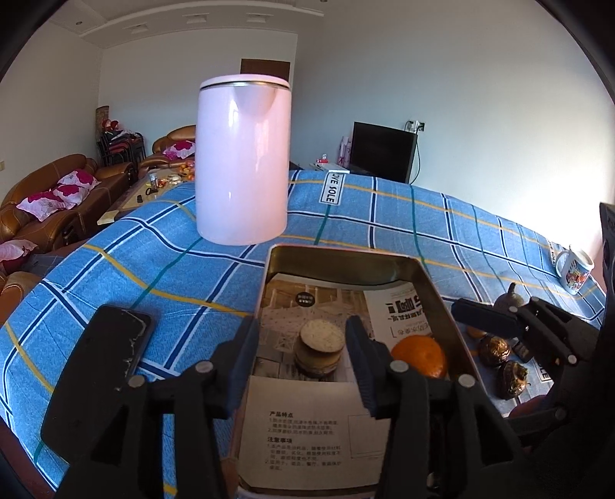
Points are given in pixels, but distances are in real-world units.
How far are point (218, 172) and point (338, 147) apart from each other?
105.20 inches

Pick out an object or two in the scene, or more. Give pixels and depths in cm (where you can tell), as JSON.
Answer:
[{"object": "gold tin tray", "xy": [338, 253], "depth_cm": 23.1}, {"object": "orange", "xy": [421, 357], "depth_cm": 13.6}, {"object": "tall pink kettle", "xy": [242, 161], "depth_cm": 25.0}, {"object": "mug", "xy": [575, 269]}, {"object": "black phone", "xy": [96, 376]}]

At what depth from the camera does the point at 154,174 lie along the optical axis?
1508 millimetres

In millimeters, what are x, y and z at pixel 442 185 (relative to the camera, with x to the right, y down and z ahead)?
(998, -544, 1368)

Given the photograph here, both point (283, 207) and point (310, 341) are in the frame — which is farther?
point (283, 207)

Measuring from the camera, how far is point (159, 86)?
251.8cm

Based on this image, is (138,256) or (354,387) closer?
(354,387)

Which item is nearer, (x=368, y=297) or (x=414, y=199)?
(x=368, y=297)

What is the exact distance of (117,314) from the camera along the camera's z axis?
16.6 centimetres

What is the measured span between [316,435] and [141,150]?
4198mm

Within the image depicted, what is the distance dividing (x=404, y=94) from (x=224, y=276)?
81.17 inches

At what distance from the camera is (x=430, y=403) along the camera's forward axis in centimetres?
6.3

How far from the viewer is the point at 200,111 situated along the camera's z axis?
0.223 meters

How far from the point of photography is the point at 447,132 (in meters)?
1.201

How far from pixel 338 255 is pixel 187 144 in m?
3.482

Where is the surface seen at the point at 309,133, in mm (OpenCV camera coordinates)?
(127, -1965, 3190)

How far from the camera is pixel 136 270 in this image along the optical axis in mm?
219

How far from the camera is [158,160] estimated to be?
2.520m
